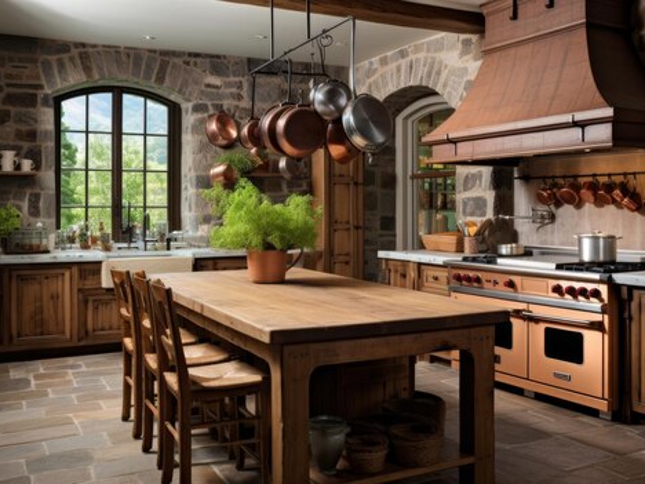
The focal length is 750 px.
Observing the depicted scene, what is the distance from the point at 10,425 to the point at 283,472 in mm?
2539

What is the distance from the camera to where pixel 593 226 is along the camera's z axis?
5726mm

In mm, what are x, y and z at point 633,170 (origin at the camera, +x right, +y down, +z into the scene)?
(2270, -524, 5350)

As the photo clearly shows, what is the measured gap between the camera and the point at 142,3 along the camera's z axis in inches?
237

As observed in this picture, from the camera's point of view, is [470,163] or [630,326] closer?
[630,326]

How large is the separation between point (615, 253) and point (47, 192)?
519 cm

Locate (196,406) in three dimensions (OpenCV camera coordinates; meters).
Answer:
(-0.80, 1.04, 4.79)

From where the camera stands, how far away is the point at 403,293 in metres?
3.88

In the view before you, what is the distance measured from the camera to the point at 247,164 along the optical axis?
25.8 ft

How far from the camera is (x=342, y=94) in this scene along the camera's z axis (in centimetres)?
406

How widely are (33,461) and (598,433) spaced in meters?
3.16

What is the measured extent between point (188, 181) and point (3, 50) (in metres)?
2.10

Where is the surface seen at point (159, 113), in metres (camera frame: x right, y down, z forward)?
(-1.73, -1.36, 8.02)

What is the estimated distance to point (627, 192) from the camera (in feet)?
17.6

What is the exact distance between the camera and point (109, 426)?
15.1 ft

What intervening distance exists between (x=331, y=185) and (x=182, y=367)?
5.17 meters

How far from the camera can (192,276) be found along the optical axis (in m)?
4.84

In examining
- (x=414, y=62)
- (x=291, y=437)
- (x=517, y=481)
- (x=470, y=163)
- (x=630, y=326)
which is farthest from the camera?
(x=414, y=62)

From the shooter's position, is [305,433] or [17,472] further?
[17,472]

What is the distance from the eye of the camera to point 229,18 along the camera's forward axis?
648 centimetres

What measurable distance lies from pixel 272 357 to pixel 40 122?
5264 millimetres

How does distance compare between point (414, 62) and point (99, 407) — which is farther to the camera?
point (414, 62)

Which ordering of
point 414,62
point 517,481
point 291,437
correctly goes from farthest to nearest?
1. point 414,62
2. point 517,481
3. point 291,437
